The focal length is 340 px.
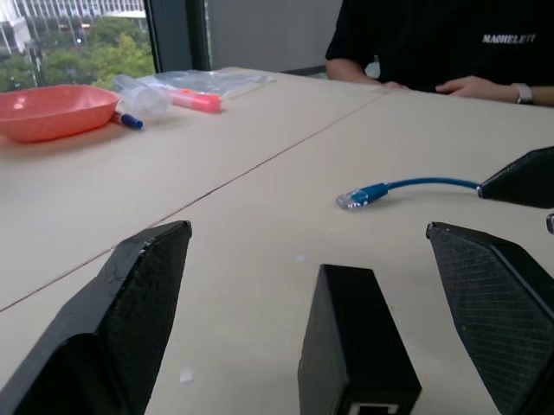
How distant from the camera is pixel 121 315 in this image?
61 millimetres

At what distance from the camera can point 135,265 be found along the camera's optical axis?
68 millimetres

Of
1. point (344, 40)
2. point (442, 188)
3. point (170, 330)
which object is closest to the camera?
point (170, 330)

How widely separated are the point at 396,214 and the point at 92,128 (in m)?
0.367

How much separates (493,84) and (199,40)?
728 millimetres

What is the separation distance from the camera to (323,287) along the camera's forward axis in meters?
0.103

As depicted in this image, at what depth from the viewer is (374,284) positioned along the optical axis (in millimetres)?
103

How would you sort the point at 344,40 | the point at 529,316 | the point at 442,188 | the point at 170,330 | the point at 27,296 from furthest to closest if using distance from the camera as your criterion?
the point at 344,40
the point at 442,188
the point at 27,296
the point at 170,330
the point at 529,316

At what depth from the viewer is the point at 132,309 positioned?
6.4cm

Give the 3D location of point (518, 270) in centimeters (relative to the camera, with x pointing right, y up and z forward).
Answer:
(4.9, -1.3, 6.8)

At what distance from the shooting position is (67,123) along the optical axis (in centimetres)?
38.2

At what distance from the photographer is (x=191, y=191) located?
274 mm

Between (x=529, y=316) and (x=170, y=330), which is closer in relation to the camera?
(x=529, y=316)

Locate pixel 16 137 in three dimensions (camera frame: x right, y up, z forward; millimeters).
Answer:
(-285, 77, 366)

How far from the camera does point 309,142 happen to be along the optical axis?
36.8 centimetres

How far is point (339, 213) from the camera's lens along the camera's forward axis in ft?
0.793

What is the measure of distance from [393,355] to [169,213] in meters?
0.199

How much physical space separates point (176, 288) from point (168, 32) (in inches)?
42.69

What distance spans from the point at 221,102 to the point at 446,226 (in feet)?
1.552

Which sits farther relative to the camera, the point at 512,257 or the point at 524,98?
the point at 524,98

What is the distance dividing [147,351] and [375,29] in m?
0.866

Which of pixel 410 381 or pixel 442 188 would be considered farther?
pixel 442 188

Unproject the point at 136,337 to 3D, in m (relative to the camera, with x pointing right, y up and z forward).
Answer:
(-0.027, -0.025, 0.065)
